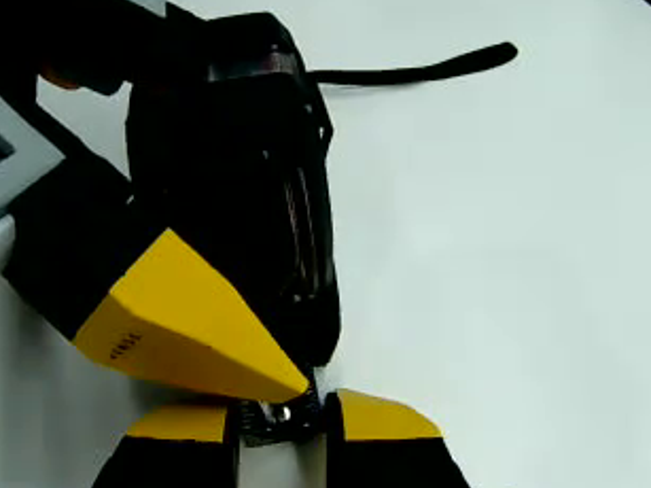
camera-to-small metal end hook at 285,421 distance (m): 0.124
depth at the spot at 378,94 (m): 0.219
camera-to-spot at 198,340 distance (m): 0.084
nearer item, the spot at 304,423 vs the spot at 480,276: spot at 304,423
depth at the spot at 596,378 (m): 0.131
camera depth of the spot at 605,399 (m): 0.127
